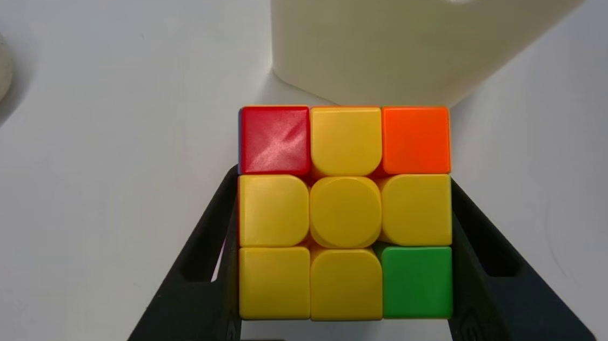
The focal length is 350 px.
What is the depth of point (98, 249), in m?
0.16
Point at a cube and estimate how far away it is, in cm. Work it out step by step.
Pixel: (274, 267)
Edge pixels: (274, 248), (274, 318)
Apparent size = 318 - 248 = 70 px
Actual size ≈ 1.9 cm
Depth = focal length * actual size / apparent size = 350 * 1.9 / 70 = 9.5 cm
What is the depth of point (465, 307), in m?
0.09
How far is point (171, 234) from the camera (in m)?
0.17
